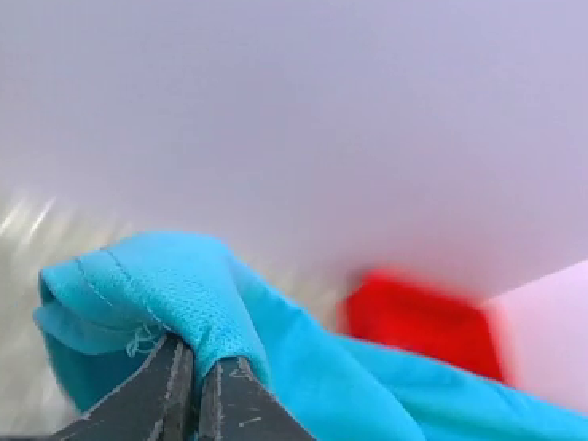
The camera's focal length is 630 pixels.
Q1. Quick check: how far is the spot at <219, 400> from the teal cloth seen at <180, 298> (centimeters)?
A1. About 4.6 cm.

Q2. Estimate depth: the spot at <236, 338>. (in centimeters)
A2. About 12.5 cm.

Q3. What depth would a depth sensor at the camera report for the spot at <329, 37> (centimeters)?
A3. About 50.4 cm.

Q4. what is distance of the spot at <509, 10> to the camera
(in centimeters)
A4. About 51.2 cm.

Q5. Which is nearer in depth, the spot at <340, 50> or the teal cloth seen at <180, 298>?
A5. The teal cloth seen at <180, 298>.

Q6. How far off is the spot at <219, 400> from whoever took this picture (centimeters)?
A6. About 9.2 cm.

